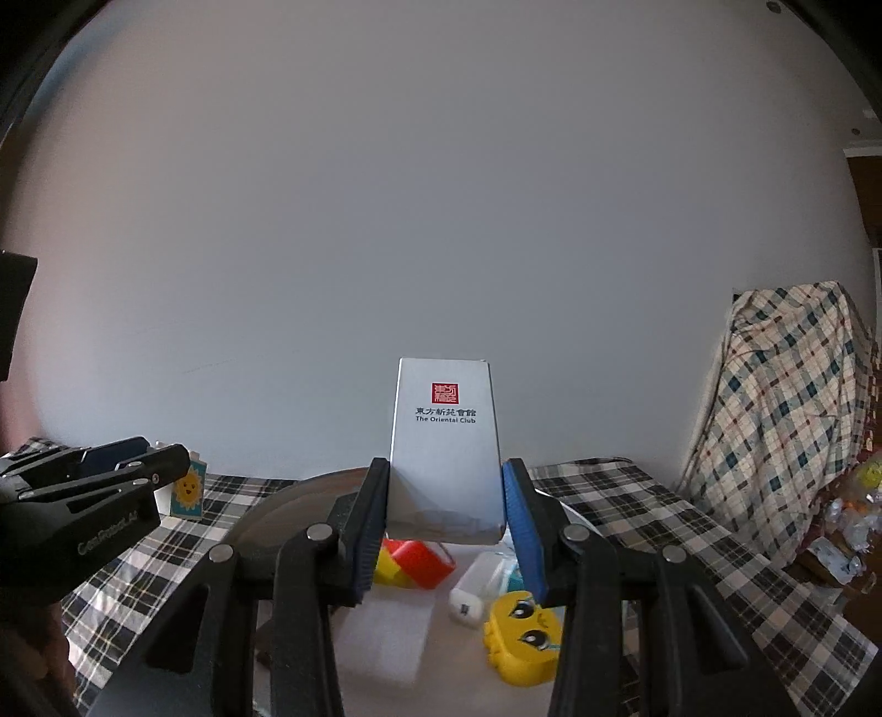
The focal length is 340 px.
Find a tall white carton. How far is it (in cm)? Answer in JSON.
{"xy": [447, 442], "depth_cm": 12.4}
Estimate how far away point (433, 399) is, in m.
0.14
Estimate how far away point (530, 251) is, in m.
0.38
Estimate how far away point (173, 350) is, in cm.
33.6
